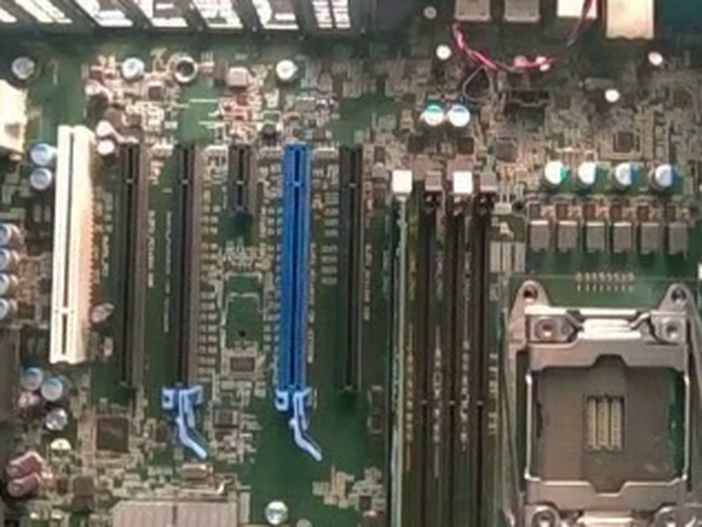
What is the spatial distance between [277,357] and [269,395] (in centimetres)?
1.5

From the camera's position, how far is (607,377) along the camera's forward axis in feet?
1.063

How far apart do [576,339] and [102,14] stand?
0.210 meters

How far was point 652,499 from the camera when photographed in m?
0.320

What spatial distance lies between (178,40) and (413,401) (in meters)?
0.164

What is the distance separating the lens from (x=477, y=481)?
12.79 inches

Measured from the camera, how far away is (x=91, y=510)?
33.0 cm

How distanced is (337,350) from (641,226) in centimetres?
12.3

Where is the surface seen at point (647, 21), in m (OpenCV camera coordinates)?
(0.105, -0.085, 0.301)

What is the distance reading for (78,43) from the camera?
0.336 meters

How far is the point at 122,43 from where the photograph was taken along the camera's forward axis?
33.6 cm

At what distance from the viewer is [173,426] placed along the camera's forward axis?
1.085ft

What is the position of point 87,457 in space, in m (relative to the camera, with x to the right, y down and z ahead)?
(-0.099, 0.073, 0.332)

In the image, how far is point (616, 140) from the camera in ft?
1.080

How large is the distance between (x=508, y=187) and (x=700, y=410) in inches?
4.37

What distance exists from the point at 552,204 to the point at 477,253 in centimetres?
3.5

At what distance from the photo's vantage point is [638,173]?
12.93 inches

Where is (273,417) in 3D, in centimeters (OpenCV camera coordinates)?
(-2.9, 5.8, 33.0)
